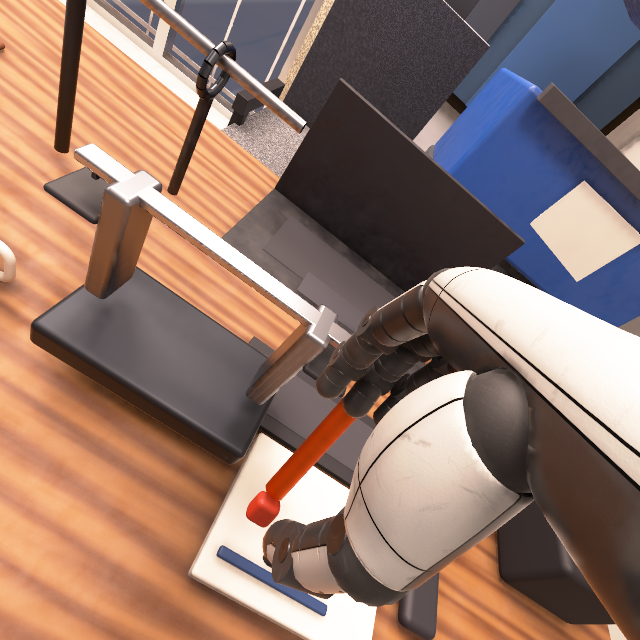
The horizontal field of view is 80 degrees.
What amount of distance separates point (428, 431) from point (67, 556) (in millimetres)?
427

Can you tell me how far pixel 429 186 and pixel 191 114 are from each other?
0.58 m

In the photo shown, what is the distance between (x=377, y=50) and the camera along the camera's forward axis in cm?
146.7

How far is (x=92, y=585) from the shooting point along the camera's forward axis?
36.0 cm

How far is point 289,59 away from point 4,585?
2514 mm

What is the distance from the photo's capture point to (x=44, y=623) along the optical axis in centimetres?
33.1

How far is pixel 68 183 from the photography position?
323 millimetres

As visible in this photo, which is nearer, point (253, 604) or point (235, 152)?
point (253, 604)

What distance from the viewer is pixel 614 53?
1694mm

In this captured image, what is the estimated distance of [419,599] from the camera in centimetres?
50.9

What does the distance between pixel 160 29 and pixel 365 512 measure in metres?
2.95

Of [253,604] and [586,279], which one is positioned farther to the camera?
[586,279]

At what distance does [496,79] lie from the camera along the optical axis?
1.30 meters

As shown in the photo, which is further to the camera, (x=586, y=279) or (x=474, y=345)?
(x=586, y=279)

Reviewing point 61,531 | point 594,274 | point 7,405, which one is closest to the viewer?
point 61,531

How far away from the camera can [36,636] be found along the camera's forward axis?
32.4cm

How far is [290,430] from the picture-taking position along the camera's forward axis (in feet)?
1.83

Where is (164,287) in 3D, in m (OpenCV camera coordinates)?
(-0.198, -0.041, 0.480)

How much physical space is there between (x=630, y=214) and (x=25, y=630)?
139.5cm

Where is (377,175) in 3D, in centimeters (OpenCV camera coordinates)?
(12.2, -30.5, 79.5)

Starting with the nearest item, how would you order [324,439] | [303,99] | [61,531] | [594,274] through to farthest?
[324,439]
[61,531]
[594,274]
[303,99]

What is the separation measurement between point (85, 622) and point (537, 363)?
45.5cm

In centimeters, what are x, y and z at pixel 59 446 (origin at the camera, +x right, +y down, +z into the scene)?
(-28.1, 13.6, 40.5)
